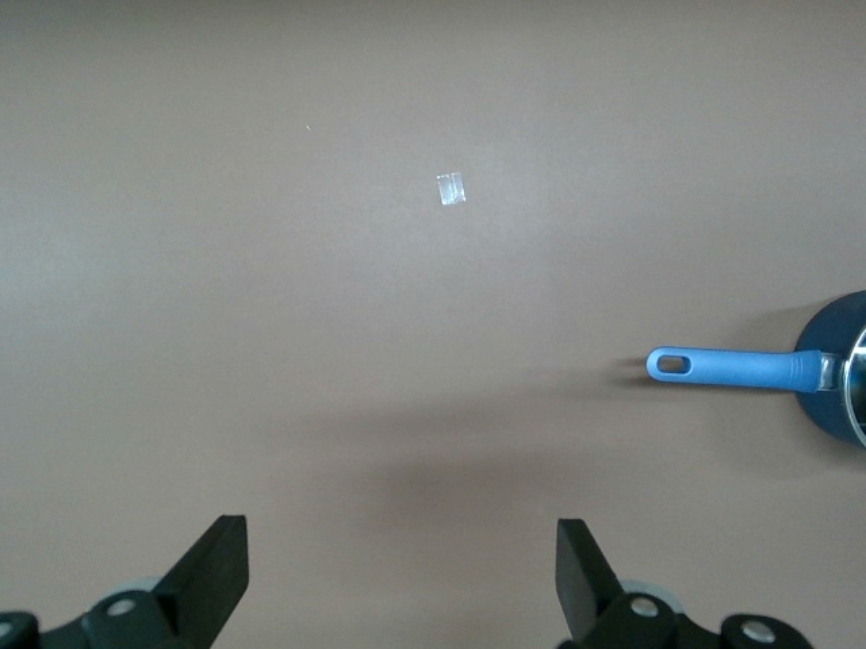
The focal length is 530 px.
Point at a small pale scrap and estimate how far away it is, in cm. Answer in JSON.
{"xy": [452, 195], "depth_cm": 52.9}
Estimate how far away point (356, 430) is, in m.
0.566
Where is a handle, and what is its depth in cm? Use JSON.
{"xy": [794, 371], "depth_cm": 46.5}
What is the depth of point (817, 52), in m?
0.494
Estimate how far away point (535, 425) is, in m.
0.553
